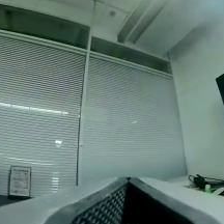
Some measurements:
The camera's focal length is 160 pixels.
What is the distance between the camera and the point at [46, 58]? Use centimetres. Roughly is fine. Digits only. 151
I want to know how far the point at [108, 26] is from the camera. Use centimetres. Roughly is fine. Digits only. 201
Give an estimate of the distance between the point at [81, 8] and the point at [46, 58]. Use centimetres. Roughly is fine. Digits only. 100
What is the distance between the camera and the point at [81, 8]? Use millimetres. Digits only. 1915
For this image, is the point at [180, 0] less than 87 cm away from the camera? no
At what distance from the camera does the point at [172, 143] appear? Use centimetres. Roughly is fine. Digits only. 182
